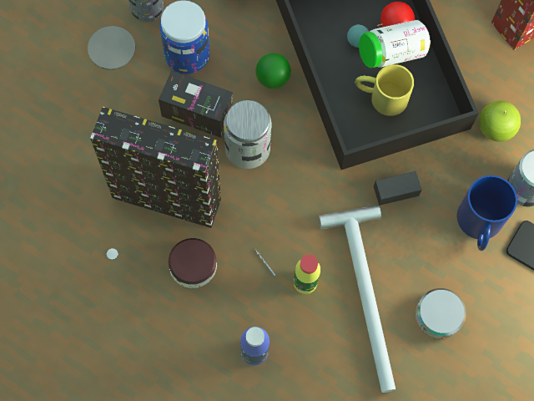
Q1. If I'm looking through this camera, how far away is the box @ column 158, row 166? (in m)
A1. 1.71 m.

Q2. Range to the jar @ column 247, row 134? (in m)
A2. 1.86 m.

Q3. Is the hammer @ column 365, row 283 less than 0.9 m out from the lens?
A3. Nope.

